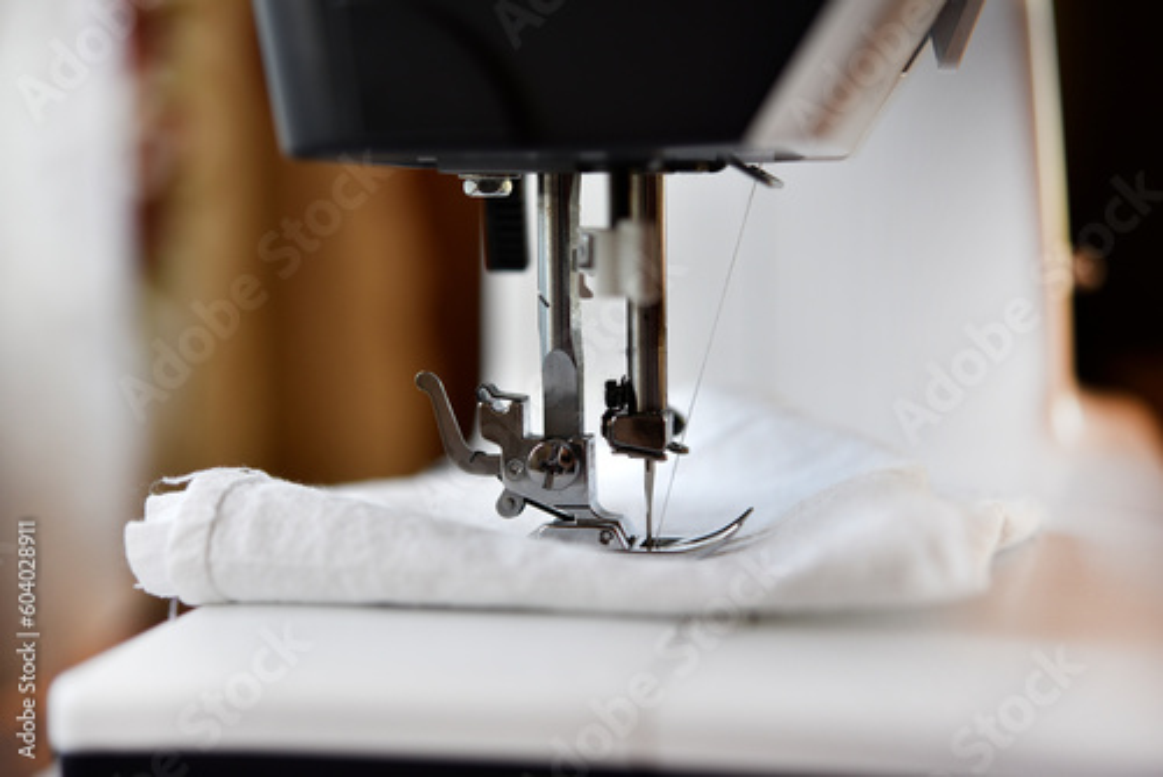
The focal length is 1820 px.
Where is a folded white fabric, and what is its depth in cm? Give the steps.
Position in the image: (482, 557)
Endpoints: (126, 543), (1033, 522)
Apparent size = √((1033 - 126)² + (543 - 522)²) = 907 px
Actual size ≈ 14.8 cm
Distance from the camera = focal length × actual size / apparent size = 1820 × 14.8 / 907 = 29.7 cm
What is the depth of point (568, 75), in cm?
28.3
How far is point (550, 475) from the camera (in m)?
0.33
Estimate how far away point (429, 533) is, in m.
0.30
